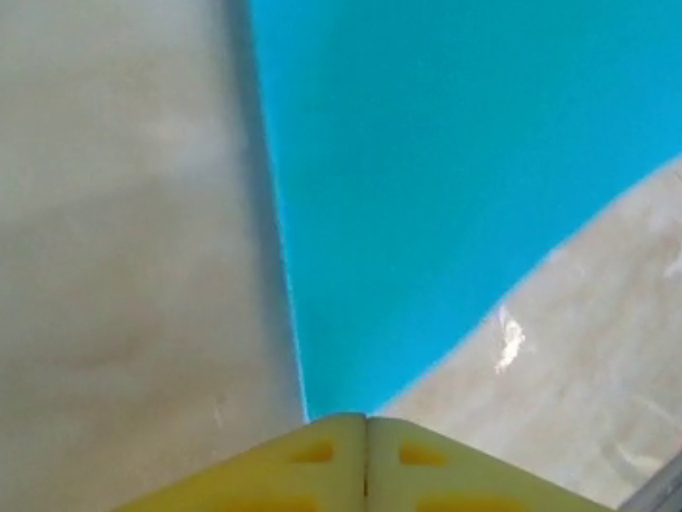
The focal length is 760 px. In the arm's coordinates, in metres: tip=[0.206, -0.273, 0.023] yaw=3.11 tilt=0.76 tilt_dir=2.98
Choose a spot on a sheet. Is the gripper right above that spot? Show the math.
Sheet: at (487, 2)
Spot straight below the gripper: (311, 408)
Gap right in the image ~ 0.028 m
Gap up in the image ~ 0.049 m
Image right, in the arm's axes = (cos(yaw), sin(yaw)) = (cos(3.11), sin(3.11)) = (-1.000, 0.032)
Image up, in the arm's axes = (-sin(yaw), cos(yaw)) = (-0.032, -1.000)
Move = gap right * image right + gap up * image up = 0.028 * (-1.000, 0.032) + 0.049 * (-0.032, -1.000) = (-0.030, -0.048) m
Goal = tip + move = (0.206, -0.273) + (-0.030, -0.048) = (0.176, -0.321) m
Length of the move = sqrt((-0.030)**2 + (-0.048)**2) = 0.057 m
Lined up (within 0.02 m)? 0.057 >= 0.02, so no
